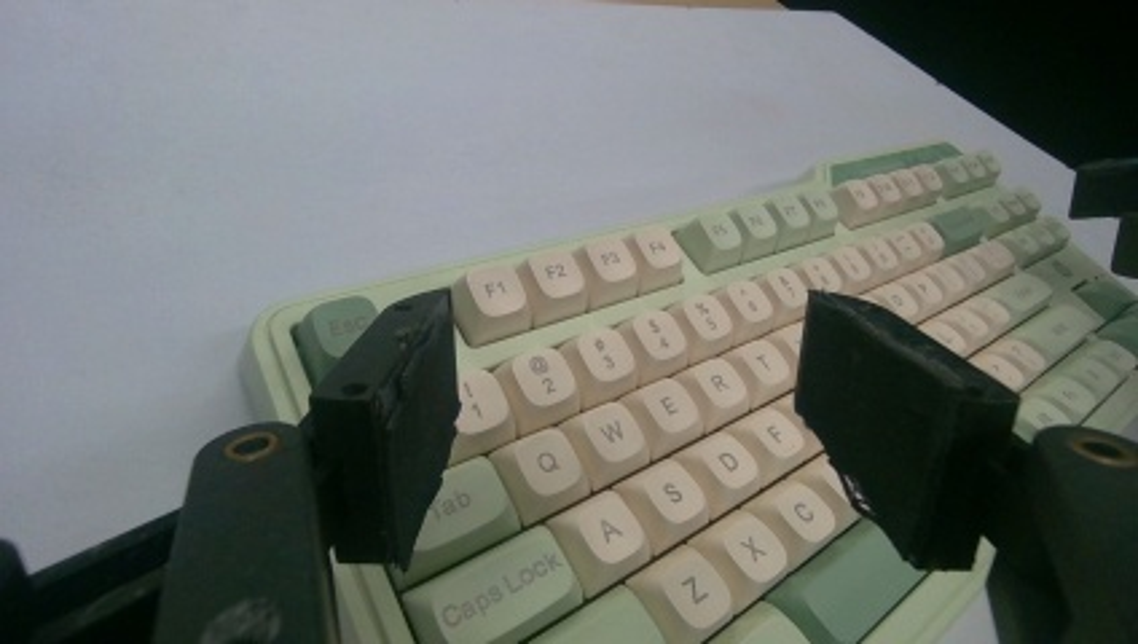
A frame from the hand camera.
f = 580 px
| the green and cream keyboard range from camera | 136 millimetres |
